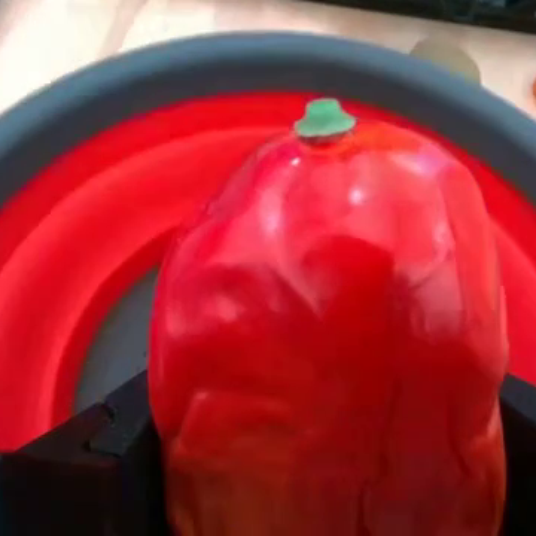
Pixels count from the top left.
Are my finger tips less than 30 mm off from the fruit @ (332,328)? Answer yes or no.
no
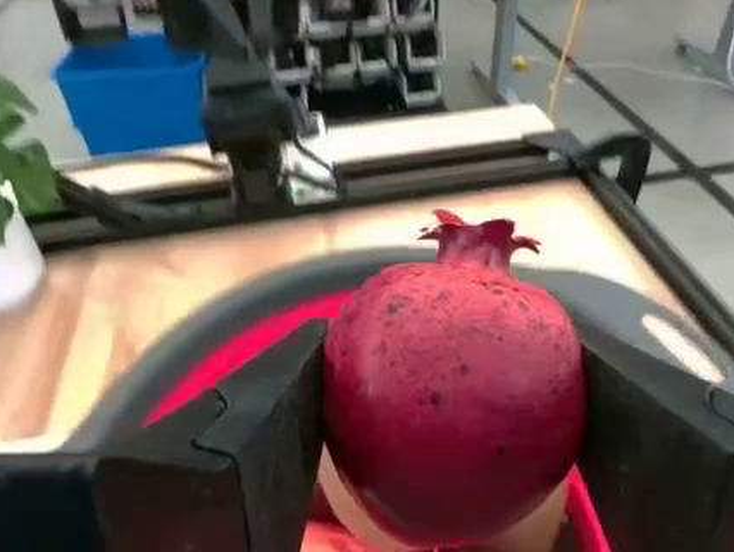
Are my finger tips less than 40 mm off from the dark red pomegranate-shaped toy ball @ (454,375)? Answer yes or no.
yes
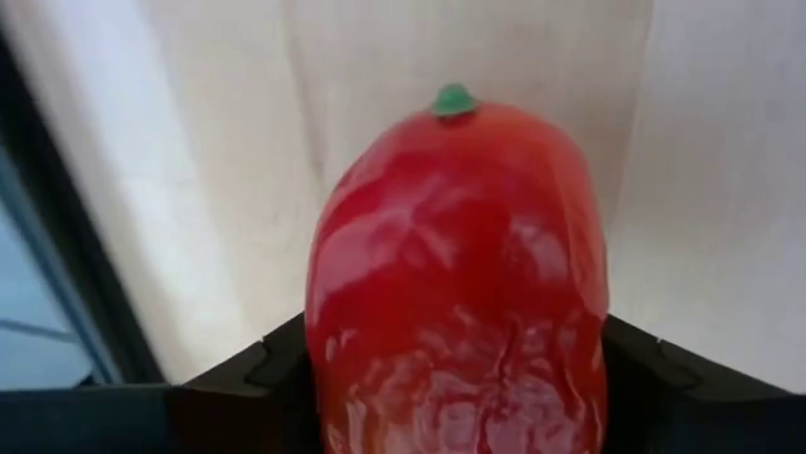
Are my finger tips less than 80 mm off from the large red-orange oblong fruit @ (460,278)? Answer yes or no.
yes
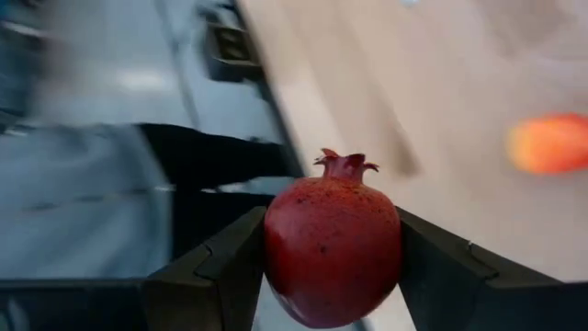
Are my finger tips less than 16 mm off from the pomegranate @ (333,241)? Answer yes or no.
no
